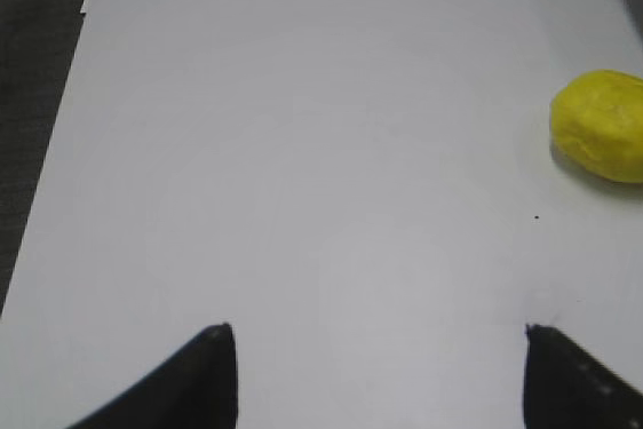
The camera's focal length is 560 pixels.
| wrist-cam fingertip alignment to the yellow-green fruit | Right by 14 cm, then up by 1 cm |
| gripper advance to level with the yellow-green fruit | 23 cm |
